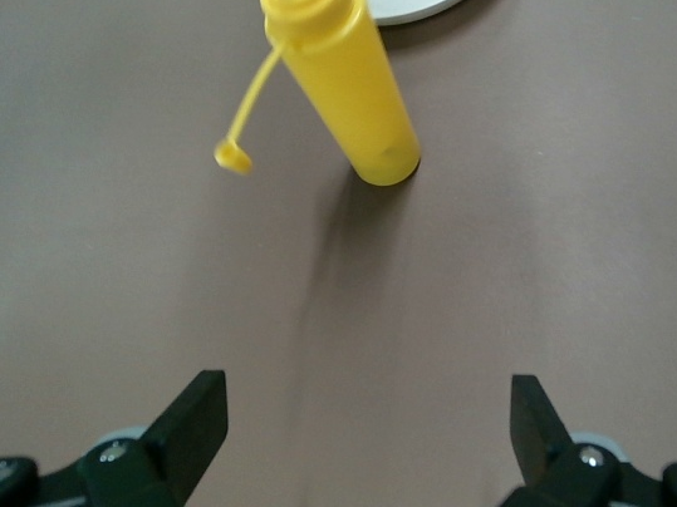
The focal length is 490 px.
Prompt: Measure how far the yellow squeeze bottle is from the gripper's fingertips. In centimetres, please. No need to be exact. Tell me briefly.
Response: My estimate: 15 cm.

